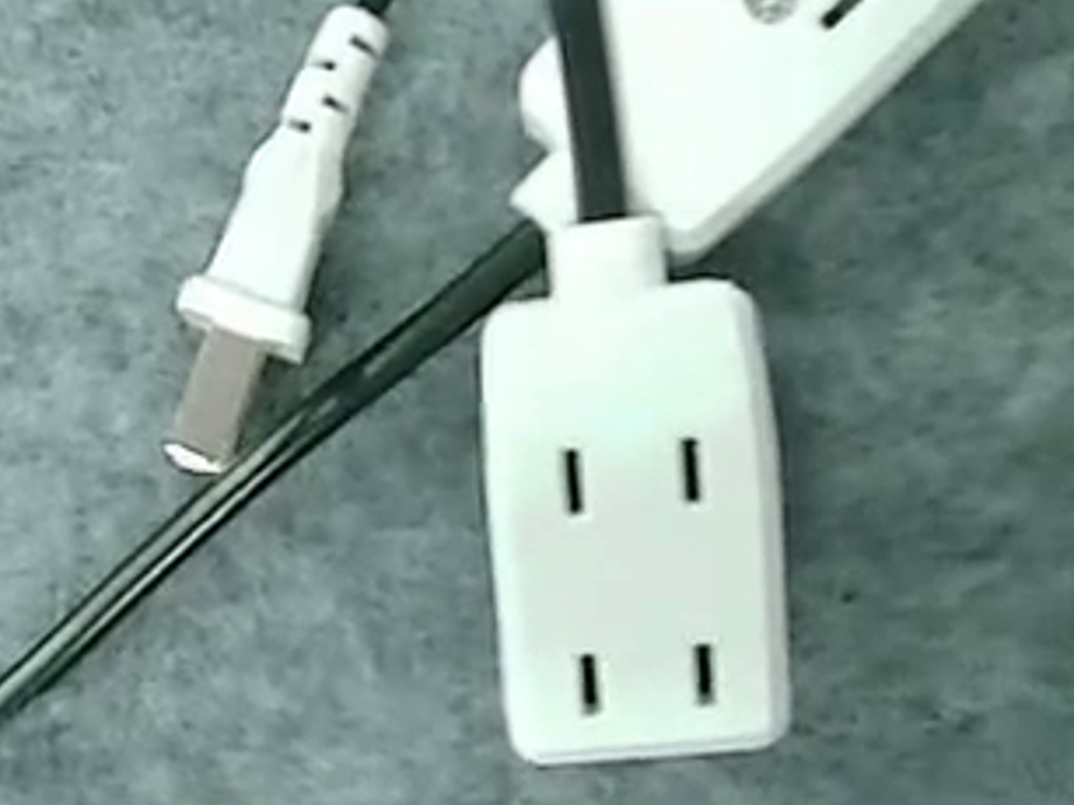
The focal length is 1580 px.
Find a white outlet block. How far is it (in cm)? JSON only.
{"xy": [631, 523], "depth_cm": 16.2}
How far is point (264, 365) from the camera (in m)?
0.179
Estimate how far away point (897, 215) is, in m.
0.182
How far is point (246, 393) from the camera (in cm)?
17.7
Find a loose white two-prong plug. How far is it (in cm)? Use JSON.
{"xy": [253, 274], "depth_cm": 17.5}
